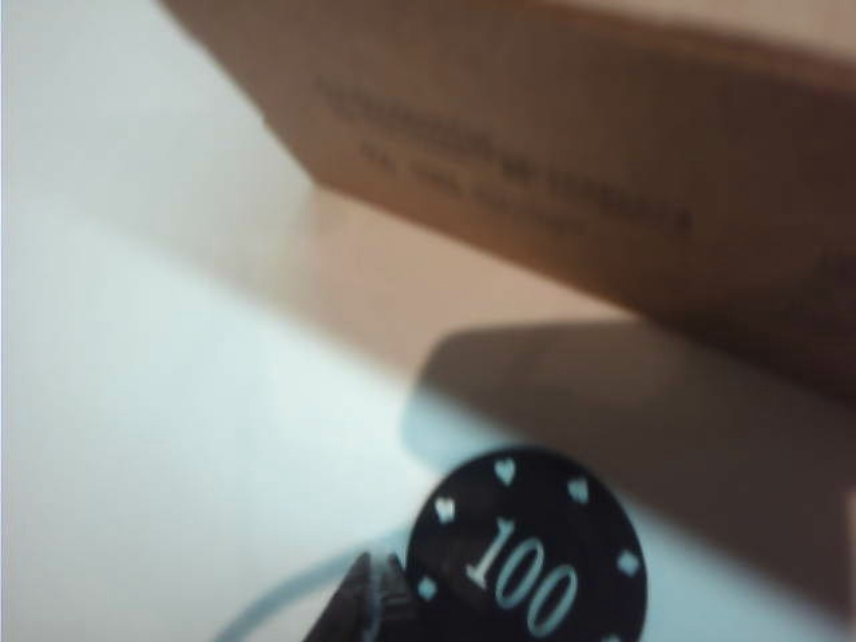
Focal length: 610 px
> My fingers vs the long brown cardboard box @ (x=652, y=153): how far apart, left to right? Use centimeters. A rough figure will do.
right by 3 centimetres
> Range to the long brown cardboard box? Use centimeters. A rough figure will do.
roughly 6 centimetres
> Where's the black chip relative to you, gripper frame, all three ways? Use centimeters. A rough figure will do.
right by 2 centimetres; up by 1 centimetre; back by 0 centimetres
